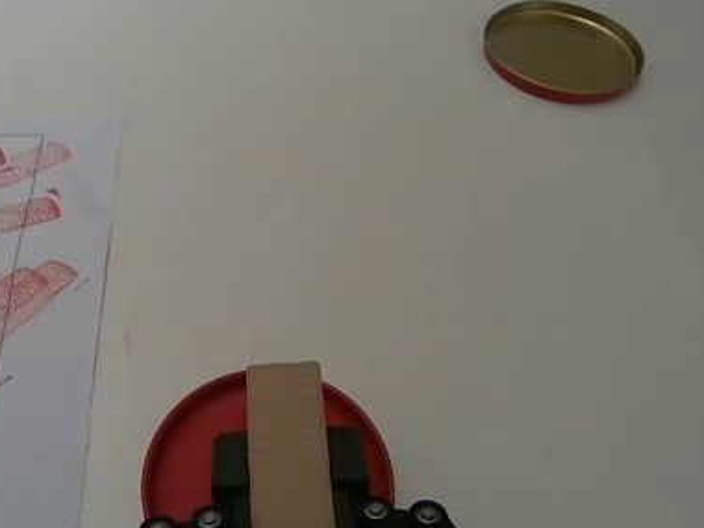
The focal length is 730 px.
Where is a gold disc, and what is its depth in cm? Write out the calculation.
Location: (565, 49)
Edge pixels: (484, 36), (642, 68)
Apparent span = √((642 − 484)² + (68 − 36)²) = 161 px
Actual span ≈ 6.6 cm
Depth = focal length × actual span / apparent span = 730 × 6.6 / 161 = 29.9 cm
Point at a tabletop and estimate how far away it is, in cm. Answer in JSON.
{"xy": [419, 249], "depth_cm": 24.6}
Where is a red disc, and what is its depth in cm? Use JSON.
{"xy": [175, 443], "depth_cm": 19.9}
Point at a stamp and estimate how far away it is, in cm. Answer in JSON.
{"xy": [289, 443], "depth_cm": 16.2}
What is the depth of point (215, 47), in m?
0.307
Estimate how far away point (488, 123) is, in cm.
28.5
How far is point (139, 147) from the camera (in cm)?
27.1
